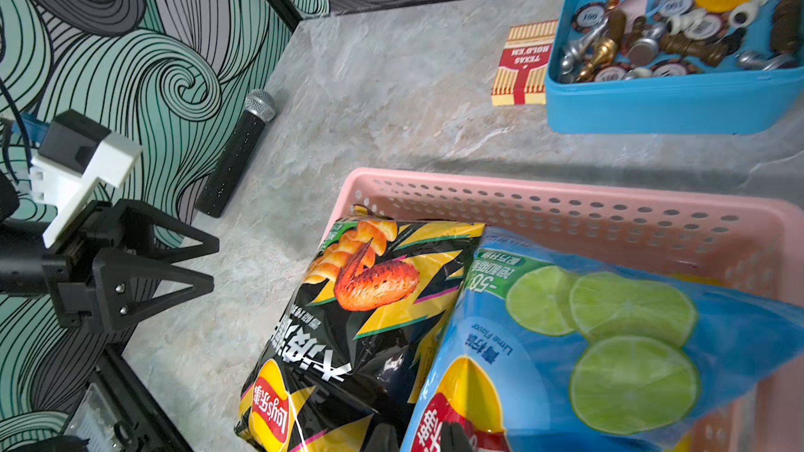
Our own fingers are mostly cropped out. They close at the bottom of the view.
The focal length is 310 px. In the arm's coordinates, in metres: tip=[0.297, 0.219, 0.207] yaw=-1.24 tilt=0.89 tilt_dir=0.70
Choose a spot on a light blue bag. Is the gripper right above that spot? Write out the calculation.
Light blue bag: at (582, 373)
Where the gripper would land: (459, 422)
Offset right in the image ≈ 0.053 m
Offset up in the image ≈ 0.020 m
Image right, in the arm's axes = (cos(yaw), sin(yaw)) = (cos(-1.24), sin(-1.24)) = (0.325, -0.946)
Image up, in the arm's axes = (-sin(yaw), cos(yaw)) = (0.946, 0.325)
Move = offset right × image right + offset up × image up = 0.053 × (0.325, -0.946) + 0.020 × (0.946, 0.325) = (0.036, -0.044) m
Target = tip + move = (0.297, 0.219) + (0.036, -0.044) = (0.333, 0.175) m
Length of the move = √(0.036² + (-0.044)²) = 0.057 m
Lined up (within 0.02 m)? 0.057 ≥ 0.02, so no
